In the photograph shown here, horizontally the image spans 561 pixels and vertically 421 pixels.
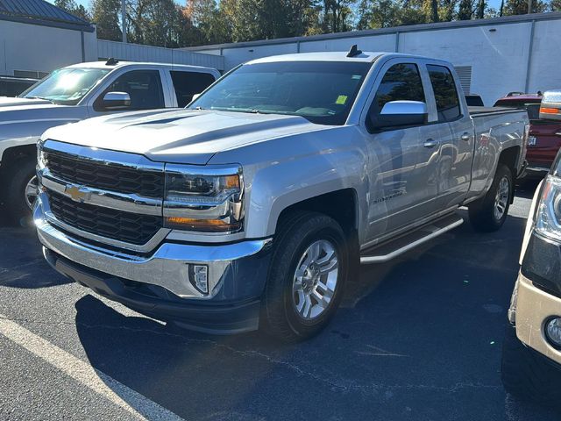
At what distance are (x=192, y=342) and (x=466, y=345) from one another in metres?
1.94

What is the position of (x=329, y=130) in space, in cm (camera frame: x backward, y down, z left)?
(-381, -57, -35)

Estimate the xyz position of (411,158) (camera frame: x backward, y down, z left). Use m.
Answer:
(-4.55, -0.44, -1.11)

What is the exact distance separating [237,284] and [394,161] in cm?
192

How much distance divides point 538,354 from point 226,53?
102 feet

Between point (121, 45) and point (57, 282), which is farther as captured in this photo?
point (121, 45)

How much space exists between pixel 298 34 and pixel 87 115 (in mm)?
52684

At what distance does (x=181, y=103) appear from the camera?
8078 mm

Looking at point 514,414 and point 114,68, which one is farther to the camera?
point 114,68

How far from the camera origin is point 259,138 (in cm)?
339

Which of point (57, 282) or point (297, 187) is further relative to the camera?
point (57, 282)

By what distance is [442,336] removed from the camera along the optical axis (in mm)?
3932

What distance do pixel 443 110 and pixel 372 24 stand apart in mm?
57101

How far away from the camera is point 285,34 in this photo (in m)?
55.8

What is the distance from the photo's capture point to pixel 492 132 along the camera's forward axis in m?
6.17

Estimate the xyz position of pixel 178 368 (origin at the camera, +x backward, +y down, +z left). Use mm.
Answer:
(-3400, 1004, 648)

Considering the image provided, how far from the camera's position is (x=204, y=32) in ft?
209

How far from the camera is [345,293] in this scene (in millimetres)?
4730

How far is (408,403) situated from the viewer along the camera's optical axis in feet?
10.1

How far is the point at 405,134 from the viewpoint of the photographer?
4.48 metres

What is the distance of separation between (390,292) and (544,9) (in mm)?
59718

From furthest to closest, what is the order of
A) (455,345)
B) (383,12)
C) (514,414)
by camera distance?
(383,12) → (455,345) → (514,414)

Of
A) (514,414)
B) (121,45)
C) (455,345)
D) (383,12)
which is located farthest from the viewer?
(383,12)
